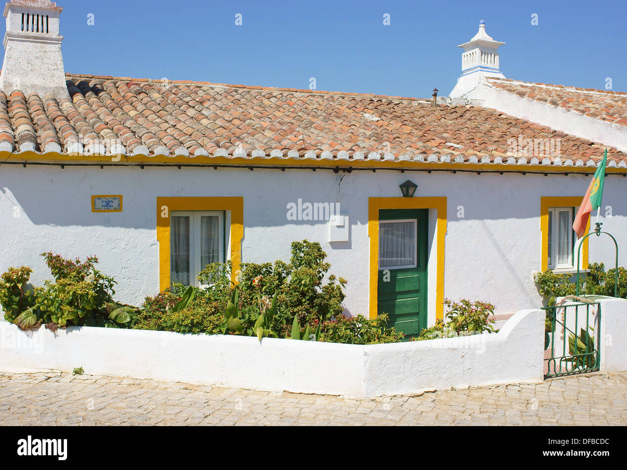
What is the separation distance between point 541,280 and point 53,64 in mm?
9159

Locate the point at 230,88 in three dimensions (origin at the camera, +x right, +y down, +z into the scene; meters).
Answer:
(-1.72, -3.06, 11.30)

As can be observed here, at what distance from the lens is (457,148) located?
940cm

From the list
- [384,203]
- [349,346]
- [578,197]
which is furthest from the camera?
[578,197]

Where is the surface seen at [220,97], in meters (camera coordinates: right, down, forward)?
(-1.80, -2.67, 10.55)

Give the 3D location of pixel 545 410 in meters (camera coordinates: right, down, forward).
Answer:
(2.47, 1.87, 5.78)

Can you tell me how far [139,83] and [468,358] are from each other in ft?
26.0

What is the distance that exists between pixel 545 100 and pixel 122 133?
920 cm

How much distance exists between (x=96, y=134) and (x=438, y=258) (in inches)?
219

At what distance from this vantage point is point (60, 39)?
8850 mm

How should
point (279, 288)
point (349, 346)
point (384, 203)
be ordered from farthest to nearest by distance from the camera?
point (384, 203)
point (279, 288)
point (349, 346)

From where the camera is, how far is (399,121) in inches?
431

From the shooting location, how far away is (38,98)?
856cm

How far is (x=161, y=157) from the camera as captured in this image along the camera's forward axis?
6.98 meters

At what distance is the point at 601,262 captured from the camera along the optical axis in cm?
1049

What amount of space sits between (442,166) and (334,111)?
9.68ft

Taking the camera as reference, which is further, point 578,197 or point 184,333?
point 578,197

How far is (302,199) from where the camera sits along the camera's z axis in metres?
8.08

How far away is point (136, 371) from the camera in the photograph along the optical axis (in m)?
6.37

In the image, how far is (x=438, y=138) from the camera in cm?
998

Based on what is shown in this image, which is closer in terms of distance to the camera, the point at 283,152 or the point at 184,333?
the point at 184,333

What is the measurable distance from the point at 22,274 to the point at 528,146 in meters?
8.82
